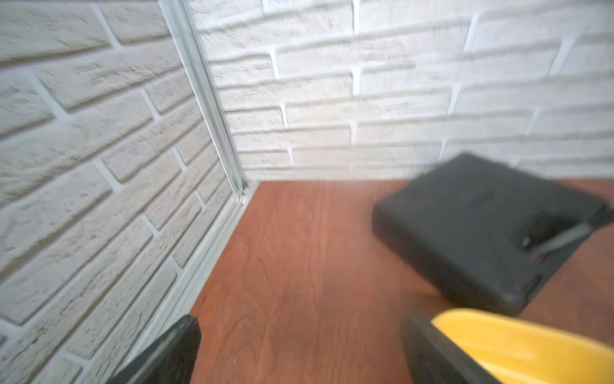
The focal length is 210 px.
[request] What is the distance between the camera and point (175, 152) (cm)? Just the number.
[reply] 39.6
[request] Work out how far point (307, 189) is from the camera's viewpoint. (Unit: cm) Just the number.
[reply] 49.7
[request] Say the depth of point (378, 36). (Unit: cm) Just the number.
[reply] 35.9
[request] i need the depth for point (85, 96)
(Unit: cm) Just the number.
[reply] 26.0
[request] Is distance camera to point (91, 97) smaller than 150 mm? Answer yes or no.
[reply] no
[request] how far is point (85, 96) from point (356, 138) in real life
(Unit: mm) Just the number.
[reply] 438
